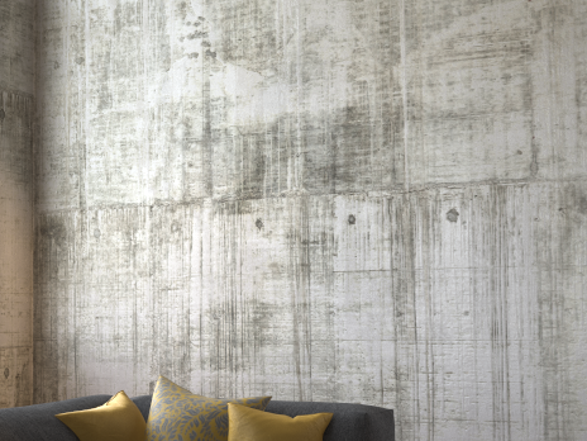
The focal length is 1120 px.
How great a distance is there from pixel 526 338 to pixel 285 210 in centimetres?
161

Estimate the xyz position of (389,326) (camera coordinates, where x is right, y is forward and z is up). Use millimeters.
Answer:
(536, 6293, -594)

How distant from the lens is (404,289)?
6.27 m

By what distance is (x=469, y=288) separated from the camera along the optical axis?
610cm

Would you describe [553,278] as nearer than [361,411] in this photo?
No

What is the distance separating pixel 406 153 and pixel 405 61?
524 millimetres

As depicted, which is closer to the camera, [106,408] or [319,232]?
[106,408]

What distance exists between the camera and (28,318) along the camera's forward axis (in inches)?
290

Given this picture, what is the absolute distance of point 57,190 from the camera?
291 inches

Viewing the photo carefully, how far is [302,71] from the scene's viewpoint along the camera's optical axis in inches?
262

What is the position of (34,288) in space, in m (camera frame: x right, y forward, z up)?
(-1.72, 7.42, -0.45)

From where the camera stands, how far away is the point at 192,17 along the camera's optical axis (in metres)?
7.02

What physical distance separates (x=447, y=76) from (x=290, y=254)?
136cm

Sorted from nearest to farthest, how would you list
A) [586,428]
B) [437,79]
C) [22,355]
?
[586,428], [437,79], [22,355]

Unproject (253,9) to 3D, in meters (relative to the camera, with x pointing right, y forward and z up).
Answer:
(-0.24, 6.84, 1.27)

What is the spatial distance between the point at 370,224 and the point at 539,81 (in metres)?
1.21

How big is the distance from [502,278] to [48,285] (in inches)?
120

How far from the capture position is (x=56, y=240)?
737 centimetres

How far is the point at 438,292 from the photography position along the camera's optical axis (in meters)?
6.18

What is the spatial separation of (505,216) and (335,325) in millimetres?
1155

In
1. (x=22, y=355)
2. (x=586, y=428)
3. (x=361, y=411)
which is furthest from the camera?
(x=22, y=355)

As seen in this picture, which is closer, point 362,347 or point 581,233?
point 581,233

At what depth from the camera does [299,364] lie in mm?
6520
